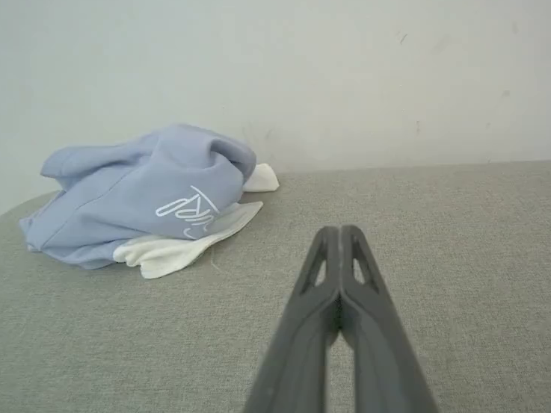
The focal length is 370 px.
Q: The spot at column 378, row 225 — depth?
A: It's roughly 12.6 in from the lens.
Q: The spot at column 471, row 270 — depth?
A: It's roughly 10.0 in from the lens.
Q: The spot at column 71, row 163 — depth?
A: It's roughly 14.3 in from the lens.
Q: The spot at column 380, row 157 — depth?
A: It's roughly 22.5 in from the lens.
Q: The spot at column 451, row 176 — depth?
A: It's roughly 14.6 in from the lens.
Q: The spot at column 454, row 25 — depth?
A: It's roughly 16.9 in from the lens.
